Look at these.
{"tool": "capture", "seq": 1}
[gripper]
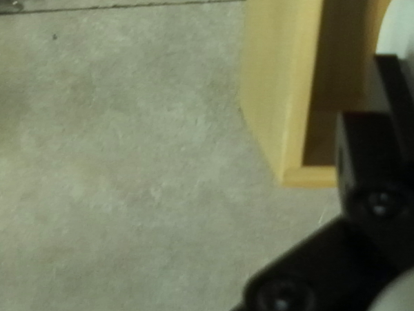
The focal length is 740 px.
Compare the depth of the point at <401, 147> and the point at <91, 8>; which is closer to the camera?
point at <401, 147>
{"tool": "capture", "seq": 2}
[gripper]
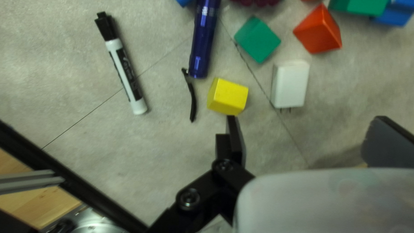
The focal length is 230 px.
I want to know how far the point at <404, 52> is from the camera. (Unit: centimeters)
29.9
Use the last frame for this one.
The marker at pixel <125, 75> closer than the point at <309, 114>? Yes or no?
Yes.
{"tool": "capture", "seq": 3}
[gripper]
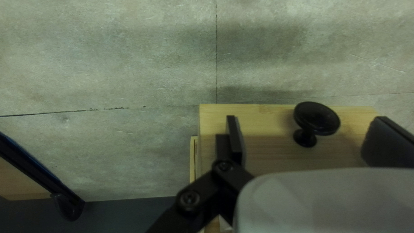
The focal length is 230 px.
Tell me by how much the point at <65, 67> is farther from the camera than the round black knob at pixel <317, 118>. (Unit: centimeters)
9.5
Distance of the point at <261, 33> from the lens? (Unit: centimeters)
23.0
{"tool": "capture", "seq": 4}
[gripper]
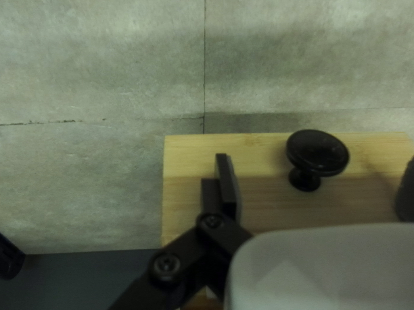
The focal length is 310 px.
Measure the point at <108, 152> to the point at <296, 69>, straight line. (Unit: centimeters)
20.1
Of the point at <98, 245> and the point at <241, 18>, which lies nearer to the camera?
point at <241, 18>
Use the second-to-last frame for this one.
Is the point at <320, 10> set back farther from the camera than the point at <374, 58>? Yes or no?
No.
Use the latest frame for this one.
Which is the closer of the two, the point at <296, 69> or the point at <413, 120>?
point at <296, 69>
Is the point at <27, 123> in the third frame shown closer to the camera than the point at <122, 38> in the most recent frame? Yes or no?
No.
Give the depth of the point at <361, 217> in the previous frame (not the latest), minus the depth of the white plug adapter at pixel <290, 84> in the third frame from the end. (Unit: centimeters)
-21.8
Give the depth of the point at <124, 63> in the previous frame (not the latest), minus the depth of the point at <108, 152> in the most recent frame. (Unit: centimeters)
-7.2
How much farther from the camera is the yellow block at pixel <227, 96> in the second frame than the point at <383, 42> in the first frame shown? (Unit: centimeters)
9.2
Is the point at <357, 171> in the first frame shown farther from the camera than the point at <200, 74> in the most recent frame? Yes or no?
No.
